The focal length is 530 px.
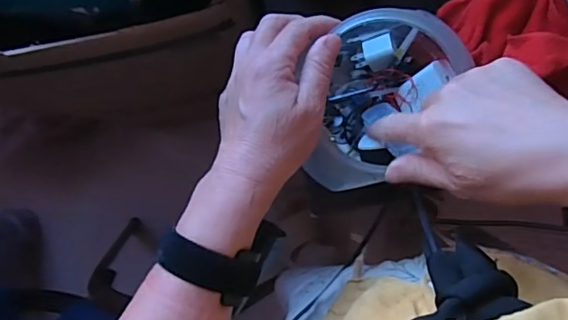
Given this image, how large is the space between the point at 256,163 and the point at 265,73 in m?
0.059

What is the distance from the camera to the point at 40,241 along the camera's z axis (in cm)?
129.0

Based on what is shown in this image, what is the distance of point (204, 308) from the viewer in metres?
0.330

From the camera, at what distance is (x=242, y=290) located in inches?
13.93

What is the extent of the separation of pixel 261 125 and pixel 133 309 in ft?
0.445

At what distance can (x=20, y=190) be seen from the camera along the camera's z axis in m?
1.231

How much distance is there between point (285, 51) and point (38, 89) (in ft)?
3.035

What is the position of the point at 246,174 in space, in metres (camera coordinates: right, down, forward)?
(-0.023, 0.009, 0.342)

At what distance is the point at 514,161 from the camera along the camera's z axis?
0.279 metres

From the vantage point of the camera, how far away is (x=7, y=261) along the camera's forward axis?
48.18 inches

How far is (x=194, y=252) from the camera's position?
1.091 ft

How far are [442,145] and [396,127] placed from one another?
0.038m

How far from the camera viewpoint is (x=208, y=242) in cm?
33.3

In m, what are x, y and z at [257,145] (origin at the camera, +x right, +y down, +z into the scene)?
(-0.016, -0.010, 0.346)

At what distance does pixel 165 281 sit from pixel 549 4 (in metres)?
0.420

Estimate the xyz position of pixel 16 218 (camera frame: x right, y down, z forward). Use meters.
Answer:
(-0.580, 0.122, 1.238)

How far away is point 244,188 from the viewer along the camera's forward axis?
0.341 m

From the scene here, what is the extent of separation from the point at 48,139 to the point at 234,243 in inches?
38.61
